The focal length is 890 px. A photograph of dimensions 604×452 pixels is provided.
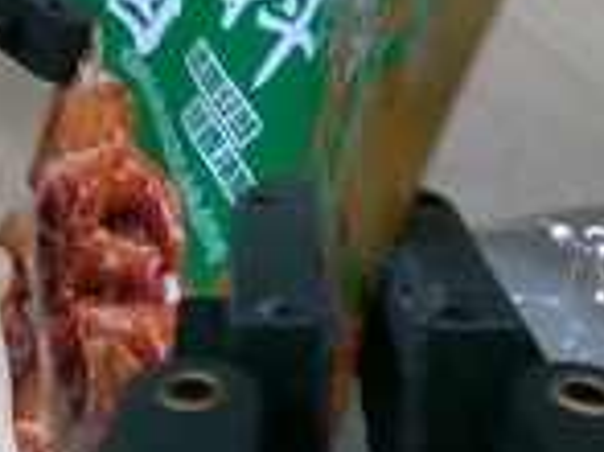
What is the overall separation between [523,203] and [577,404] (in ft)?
0.62

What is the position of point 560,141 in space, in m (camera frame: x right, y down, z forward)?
(0.075, -0.025, 0.265)

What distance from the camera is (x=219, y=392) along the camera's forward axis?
0.07 metres

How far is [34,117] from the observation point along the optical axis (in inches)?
12.33

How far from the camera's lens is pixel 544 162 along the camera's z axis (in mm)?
261

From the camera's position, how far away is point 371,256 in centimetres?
9.1

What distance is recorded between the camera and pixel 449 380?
0.08 m

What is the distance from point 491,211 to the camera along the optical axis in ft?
0.84

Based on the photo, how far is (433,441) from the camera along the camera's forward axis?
77 mm

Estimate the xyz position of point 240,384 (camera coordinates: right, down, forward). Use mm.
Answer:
(-5, 12, 71)

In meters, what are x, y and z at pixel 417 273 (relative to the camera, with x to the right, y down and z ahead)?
(0.011, 0.004, 0.085)

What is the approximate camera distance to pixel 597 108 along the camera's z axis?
27.0cm

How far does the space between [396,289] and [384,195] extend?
0.40 inches

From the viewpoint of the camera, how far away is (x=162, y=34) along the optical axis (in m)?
0.18
